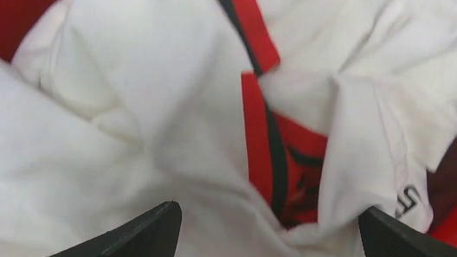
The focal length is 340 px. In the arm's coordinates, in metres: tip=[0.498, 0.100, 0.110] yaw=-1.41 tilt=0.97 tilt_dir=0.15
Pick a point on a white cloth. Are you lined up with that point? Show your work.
White cloth: pixel (137, 57)
Spot straight below the gripper: (267, 211)
Offset right in the picture: about -0.052 m
Offset up in the picture: about 0.061 m
Picture right, in the arm's axes = (cos(yaw), sin(yaw)) = (cos(-1.41), sin(-1.41)) = (0.160, -0.987)
Picture up, in the arm's axes = (-sin(yaw), cos(yaw)) = (0.987, 0.160)
Move = offset right * picture right + offset up * picture up = -0.052 * (0.160, -0.987) + 0.061 * (0.987, 0.160) = (0.052, 0.061) m
Goal = tip + move = (0.498, 0.100) + (0.052, 0.061) = (0.550, 0.161) m
Distance to move = sqrt(0.052^2 + 0.061^2) = 0.080 m
Lined up (within 0.02 m)? 0.080 >= 0.02, so no
